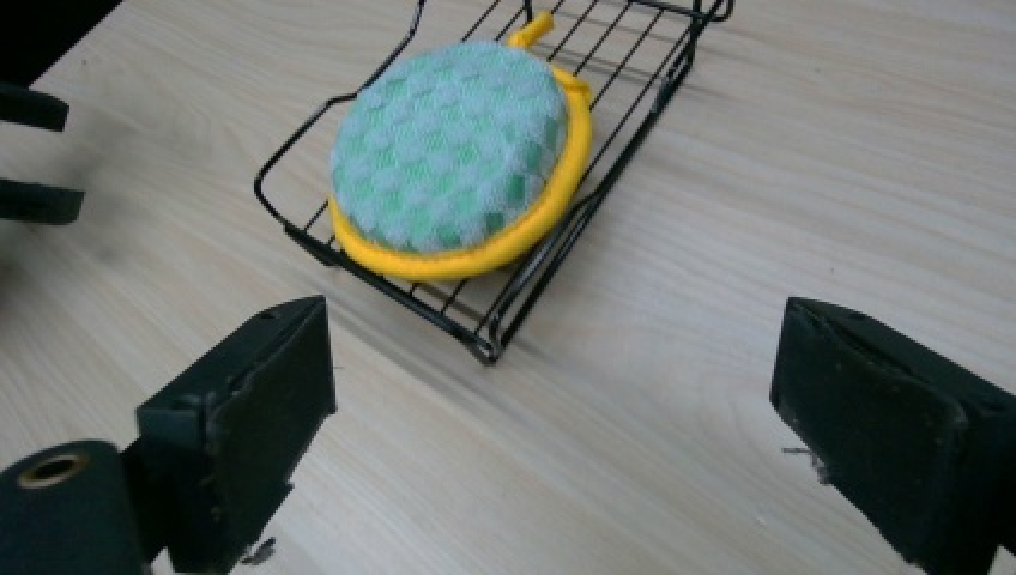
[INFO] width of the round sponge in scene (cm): 10.8
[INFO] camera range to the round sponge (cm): 20.8
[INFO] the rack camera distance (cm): 30.2
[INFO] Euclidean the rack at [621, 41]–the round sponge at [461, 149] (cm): 15.4
